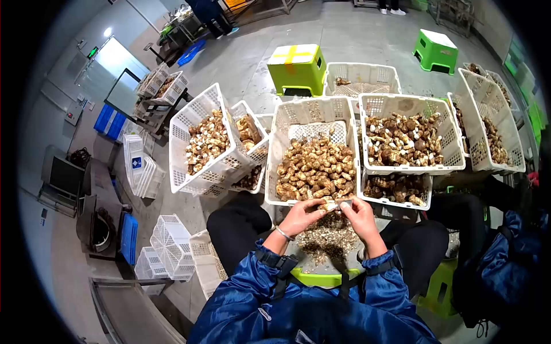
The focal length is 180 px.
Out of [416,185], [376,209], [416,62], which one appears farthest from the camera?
[416,62]

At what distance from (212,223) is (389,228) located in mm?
745

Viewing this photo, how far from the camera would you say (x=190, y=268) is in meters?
1.03

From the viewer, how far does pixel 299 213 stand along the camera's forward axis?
0.42 meters

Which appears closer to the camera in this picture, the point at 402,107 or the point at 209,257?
the point at 402,107

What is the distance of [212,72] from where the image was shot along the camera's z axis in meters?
1.93

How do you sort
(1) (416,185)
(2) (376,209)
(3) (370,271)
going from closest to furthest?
(3) (370,271), (1) (416,185), (2) (376,209)

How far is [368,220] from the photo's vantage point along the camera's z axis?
0.36 metres

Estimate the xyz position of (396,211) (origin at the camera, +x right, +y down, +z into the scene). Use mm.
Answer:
(590, 220, 774)

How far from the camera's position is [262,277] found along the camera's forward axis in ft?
1.23

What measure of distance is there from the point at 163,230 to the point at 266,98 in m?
1.37

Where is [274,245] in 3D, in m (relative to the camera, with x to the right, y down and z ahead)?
(-0.026, 0.184, 0.401)

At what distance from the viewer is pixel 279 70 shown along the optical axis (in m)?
1.07

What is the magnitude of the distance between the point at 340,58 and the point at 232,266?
1685mm

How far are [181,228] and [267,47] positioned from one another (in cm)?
219.1

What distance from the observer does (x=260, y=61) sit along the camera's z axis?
5.459ft

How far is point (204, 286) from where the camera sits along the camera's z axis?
0.80 meters

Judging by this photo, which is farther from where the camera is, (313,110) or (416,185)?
(313,110)

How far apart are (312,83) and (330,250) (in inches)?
40.52

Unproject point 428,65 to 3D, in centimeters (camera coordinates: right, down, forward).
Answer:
(128.1, -93.4, 95.5)

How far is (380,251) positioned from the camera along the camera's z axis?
338 mm

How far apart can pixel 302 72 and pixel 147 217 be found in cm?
208.3

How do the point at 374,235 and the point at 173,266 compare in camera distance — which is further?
the point at 173,266
